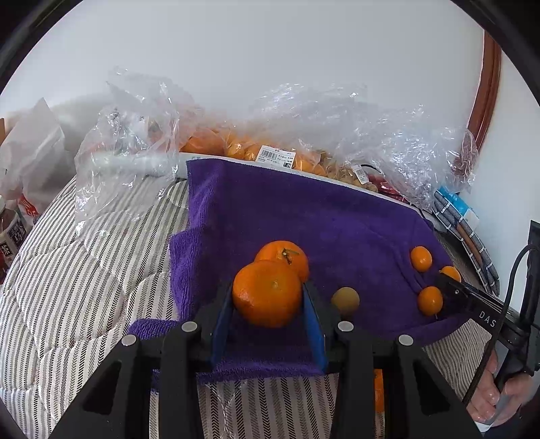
[request] How much jaw opening does the big orange at 267,288 require? Measure in inches.
[reply] ~1.5 inches
[request] Out of the big orange at 267,288 and the purple towel, which one is the farther away?
[reply] the purple towel
